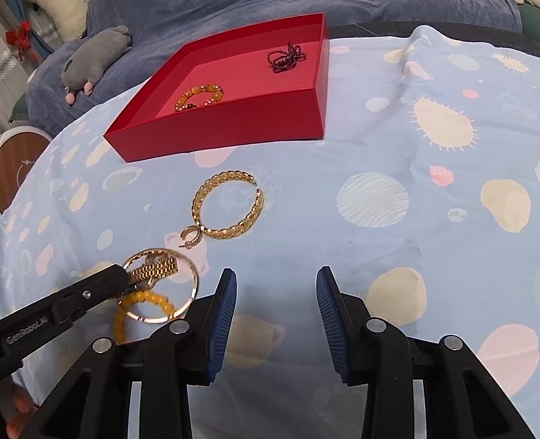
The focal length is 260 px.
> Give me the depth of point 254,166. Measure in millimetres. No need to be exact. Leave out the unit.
217
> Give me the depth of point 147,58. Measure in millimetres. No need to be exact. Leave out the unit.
802
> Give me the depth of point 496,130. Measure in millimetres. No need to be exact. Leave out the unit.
164
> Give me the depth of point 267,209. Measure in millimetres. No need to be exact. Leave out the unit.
190
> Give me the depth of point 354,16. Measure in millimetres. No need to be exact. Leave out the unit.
638
